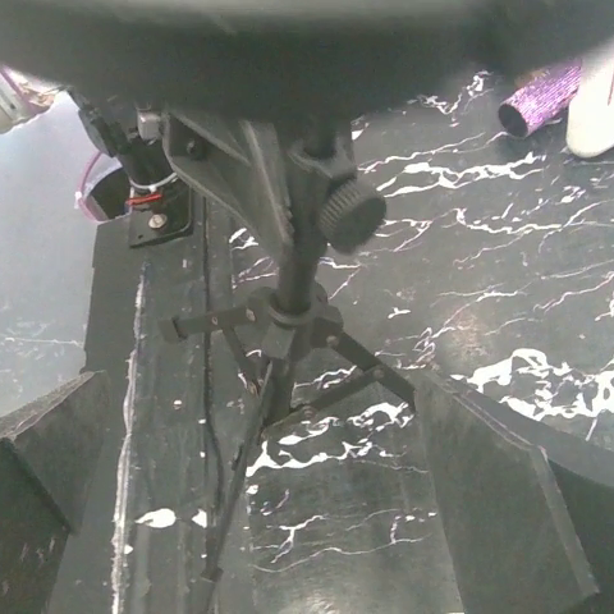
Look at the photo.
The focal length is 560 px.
(1) Is the small knurled knob located at (353, 211) leftwards compared to the claw?
A) Yes
B) No
Solution: B
(2) How far does the tripod located at (274, 156) sit to either side of the jaws (cm)?
Solution: 0.4 centimeters right
(3) find the forward offset of the tripod located at (274, 156) from the fingertips along the gripper's axis
A) 15.3 centimeters
B) 7.6 centimeters
C) 3.8 centimeters
D) 1.9 centimeters
Solution: B
(4) In gripper-forward terms, how far away is the small knurled knob located at (353, 211) from the tips?
A) 5.1 centimeters
B) 7.3 centimeters
Solution: A
